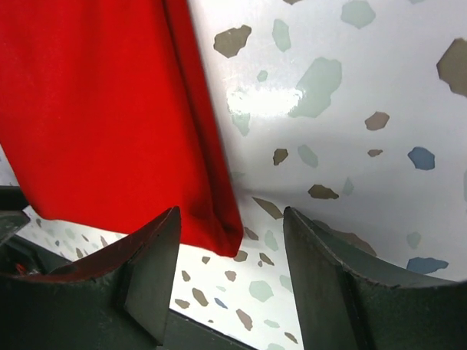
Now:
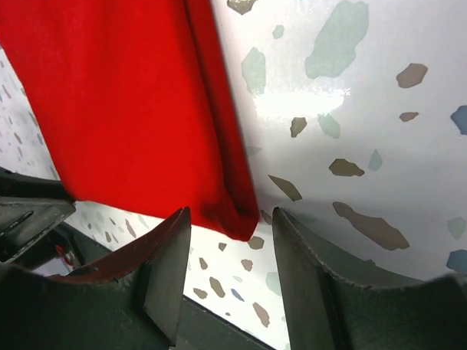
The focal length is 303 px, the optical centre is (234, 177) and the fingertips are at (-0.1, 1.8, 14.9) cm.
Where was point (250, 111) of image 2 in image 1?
[235, 141]
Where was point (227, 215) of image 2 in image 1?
[213, 228]
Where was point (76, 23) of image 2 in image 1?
[52, 51]
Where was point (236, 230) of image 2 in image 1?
[222, 243]
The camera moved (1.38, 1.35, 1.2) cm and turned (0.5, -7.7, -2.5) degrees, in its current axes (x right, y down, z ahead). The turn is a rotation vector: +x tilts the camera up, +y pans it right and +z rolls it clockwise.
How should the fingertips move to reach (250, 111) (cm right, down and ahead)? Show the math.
Match in image 1: (235, 141)
Lens distortion: small
Corrected for the turn = (235, 141) rotated by (-0.5, 7.7, 2.5) degrees = (277, 144)
Parallax in y = 144 - 111 = 33 px
Pixels from centre = 144 - 177 = -33 px
Depth = (focal length * move down - pixels from centre * move ahead) / parallax = (303 * 1.35 - (-33) * 1.2) / 33 = (409.05 - (-39.6)) / 33 = 448.65 / 33 = 13.6 cm
Right of the camera = (x - centre x) * depth / focal length = (250 - 234) * 13.6 / 303 = 0.7 cm
Down from the camera = (y - centre y) * depth / focal length = (111 - 177) * 13.6 / 303 = -3.0 cm
From the fingertips = (right, down, depth) - fingertips = (0.7, -3.0, 13.6) - (-0.1, 1.8, 14.9) = (0.8, -4.8, -1.3) cm
Would closing now pinch that exact spot? no
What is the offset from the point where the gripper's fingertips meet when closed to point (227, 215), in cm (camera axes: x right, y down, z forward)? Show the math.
Match in image 1: (213, 228)
Lens distortion: small
Corrected for the turn = (213, 228) rotated by (-0.5, 7.7, 2.5) degrees = (252, 231)
Parallax in x = 252 - 227 = 25 px
Pixels from centre = 252 - 234 = 18 px
Depth = (focal length * move right - pixels from centre * move ahead) / parallax = (303 * 1.38 - 18 * 1.2) / 25 = (418.14 - 21.6) / 25 = 396.54 / 25 = 15.9 cm
Right of the camera = (x - centre x) * depth / focal length = (227 - 234) * 15.9 / 303 = -0.4 cm
Down from the camera = (y - centre y) * depth / focal length = (215 - 177) * 15.9 / 303 = 2.0 cm
From the fingertips = (right, down, depth) - fingertips = (-0.4, 2.0, 15.9) - (-0.1, 1.8, 14.9) = (-0.3, 0.2, 1.0) cm
Would closing now pinch that exact spot? yes
